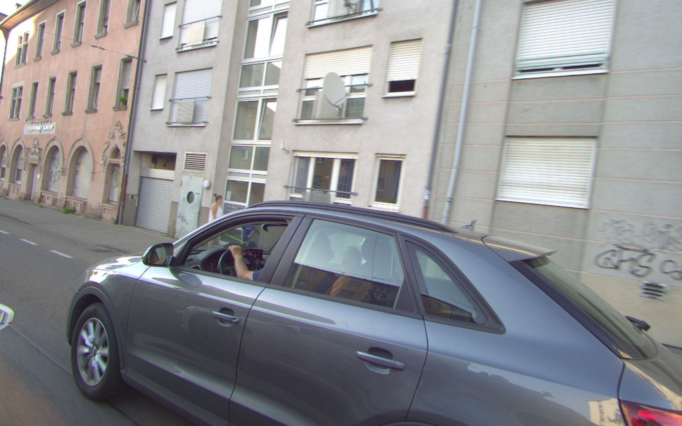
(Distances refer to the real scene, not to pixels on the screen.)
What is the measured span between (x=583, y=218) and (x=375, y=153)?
4.59 metres

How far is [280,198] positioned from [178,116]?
19.1 ft

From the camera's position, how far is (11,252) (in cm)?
759

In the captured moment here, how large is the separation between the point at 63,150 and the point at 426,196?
789 inches

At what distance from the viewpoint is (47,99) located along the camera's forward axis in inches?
804

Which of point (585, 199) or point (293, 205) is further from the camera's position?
point (293, 205)

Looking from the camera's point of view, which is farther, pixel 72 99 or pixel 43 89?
pixel 43 89

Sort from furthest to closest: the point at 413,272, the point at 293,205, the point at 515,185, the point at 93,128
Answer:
the point at 93,128 > the point at 293,205 > the point at 515,185 > the point at 413,272

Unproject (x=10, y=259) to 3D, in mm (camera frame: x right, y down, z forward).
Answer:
(-6508, 694, 6876)

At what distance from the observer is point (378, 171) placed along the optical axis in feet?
29.0

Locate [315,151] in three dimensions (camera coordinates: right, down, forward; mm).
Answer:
(-765, -1903, 9750)

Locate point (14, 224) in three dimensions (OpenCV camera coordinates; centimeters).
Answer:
(-1183, 8, 1264)

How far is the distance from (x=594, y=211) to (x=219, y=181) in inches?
415

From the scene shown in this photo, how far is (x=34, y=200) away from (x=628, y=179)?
89.0 feet

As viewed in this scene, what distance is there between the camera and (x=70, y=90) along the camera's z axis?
1892 cm

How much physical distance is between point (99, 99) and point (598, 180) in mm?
19537

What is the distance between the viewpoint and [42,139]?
20432 millimetres

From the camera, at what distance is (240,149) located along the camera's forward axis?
12.7m

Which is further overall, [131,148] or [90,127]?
[90,127]

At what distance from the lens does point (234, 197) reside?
41.8ft

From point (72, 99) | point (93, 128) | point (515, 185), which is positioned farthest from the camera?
point (72, 99)

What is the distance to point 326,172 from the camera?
39.8 ft

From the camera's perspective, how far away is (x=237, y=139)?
492 inches
